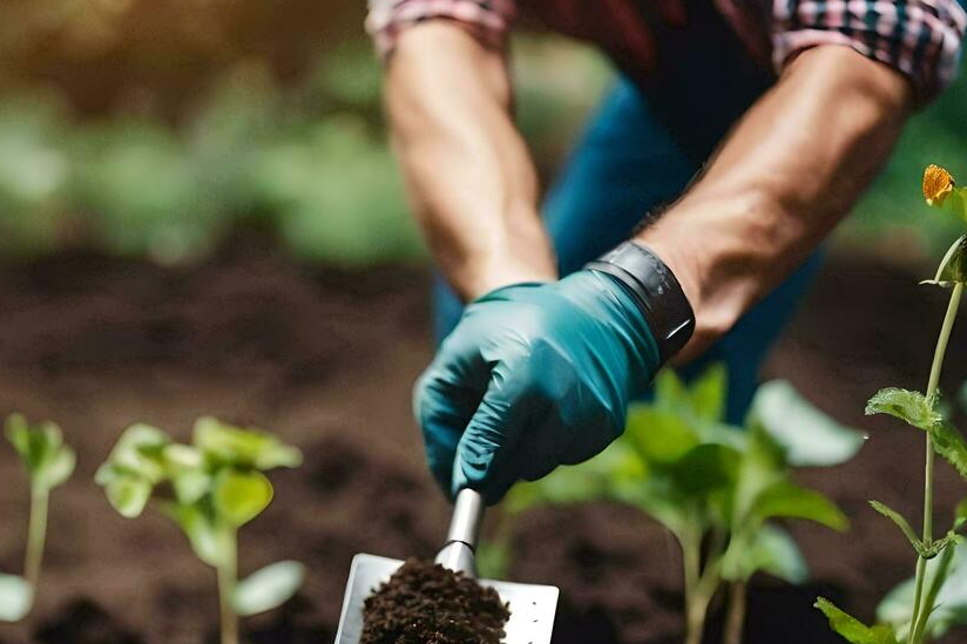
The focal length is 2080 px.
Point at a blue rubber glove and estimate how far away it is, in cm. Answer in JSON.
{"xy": [533, 381], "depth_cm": 91.7}
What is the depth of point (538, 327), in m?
0.921
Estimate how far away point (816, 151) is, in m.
0.968
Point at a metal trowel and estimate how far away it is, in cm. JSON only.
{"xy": [465, 562], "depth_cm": 92.5}
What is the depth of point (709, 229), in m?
0.965
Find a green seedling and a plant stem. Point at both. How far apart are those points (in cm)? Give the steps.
Green seedling: at (714, 492), depth ≈ 104.6 cm
Plant stem: at (919, 562), depth ≈ 86.1 cm
Difference across the image ≈ 5.1 cm
Depth difference = 104.6 − 86.1 = 18.5 cm
Straight-line distance = √(difference across the image² + depth difference²) = √(5.1² + 18.5²) = 19.2 cm
